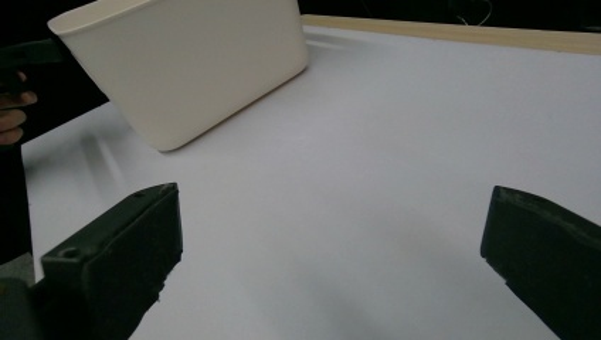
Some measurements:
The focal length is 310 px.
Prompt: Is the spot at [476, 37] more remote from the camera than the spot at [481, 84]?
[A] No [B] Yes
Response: [B]

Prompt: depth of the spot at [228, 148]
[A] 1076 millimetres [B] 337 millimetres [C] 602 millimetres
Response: [B]

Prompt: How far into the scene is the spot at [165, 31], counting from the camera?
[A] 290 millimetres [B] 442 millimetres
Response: [A]

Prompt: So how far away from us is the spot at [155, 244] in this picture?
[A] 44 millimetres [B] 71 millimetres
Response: [B]

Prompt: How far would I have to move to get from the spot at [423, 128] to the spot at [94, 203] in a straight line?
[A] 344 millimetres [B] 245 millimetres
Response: [A]

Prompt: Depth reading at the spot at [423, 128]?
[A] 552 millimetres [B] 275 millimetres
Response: [B]

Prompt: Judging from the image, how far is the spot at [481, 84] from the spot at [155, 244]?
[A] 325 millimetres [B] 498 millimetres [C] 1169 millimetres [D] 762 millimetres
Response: [A]

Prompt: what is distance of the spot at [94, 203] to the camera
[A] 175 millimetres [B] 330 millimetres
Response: [B]

